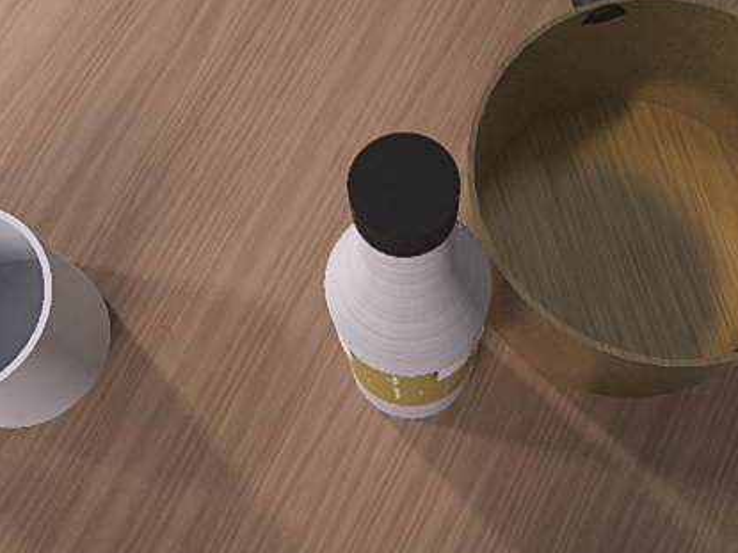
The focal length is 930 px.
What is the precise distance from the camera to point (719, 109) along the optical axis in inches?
18.48

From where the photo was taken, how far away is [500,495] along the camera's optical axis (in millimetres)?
445

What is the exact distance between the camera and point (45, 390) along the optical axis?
1.418 ft

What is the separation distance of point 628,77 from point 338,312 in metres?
0.238

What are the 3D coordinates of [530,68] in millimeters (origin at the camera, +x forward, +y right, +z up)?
(432, 76, 97)

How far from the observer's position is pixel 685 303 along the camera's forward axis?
463 mm

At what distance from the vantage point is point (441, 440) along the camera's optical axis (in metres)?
0.454

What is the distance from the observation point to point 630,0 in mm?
411

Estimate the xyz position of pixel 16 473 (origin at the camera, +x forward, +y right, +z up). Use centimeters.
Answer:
(46.1, -16.9, -9.5)

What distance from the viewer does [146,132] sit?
50.9 centimetres

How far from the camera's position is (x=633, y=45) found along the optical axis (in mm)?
446

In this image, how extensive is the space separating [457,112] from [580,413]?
0.173 meters

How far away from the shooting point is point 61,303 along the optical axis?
414 mm

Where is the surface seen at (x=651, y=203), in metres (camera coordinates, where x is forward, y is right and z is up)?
(0.478, 0.147, 0.038)
